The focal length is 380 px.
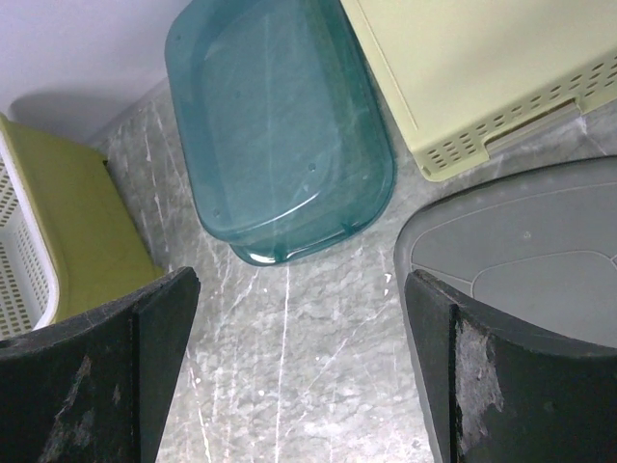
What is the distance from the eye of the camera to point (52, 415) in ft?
0.211

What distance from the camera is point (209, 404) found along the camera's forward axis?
0.523 metres

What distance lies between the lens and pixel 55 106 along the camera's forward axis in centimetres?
61.6

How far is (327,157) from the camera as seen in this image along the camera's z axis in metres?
0.456

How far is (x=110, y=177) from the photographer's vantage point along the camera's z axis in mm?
630

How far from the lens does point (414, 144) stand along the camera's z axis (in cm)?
32.3

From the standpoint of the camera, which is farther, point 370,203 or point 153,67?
point 153,67

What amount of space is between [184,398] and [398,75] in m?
0.511

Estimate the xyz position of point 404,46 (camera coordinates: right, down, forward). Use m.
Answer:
(0.078, -0.160, 0.331)

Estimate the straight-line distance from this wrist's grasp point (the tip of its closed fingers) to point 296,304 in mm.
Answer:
325

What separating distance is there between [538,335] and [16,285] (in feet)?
2.558

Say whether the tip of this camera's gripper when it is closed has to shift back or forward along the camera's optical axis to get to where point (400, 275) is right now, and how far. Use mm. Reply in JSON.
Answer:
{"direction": "forward", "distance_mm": 201}

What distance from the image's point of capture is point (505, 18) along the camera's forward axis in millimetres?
293

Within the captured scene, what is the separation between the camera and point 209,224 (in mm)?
433

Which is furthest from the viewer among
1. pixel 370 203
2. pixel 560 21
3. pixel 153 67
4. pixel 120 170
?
pixel 120 170

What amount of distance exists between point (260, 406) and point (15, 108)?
0.597 meters

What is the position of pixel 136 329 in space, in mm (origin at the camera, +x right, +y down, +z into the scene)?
(-45, 25, 94)

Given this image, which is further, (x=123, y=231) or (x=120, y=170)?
(x=120, y=170)

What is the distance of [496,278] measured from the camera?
12.03 inches

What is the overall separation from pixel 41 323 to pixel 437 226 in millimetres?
436

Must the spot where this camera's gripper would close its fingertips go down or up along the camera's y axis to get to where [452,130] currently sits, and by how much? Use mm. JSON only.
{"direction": "up", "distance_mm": 97}

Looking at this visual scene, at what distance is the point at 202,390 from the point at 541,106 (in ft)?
1.724

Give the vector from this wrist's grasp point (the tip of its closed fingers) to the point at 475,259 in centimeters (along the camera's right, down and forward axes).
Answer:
(13.6, 0.9, 16.4)

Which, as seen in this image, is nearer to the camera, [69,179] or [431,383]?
[431,383]

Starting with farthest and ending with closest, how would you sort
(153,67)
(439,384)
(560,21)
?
(153,67), (560,21), (439,384)

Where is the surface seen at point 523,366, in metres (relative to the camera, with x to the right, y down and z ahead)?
(0.038, 0.025, 0.069)

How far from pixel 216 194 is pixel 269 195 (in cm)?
6.8
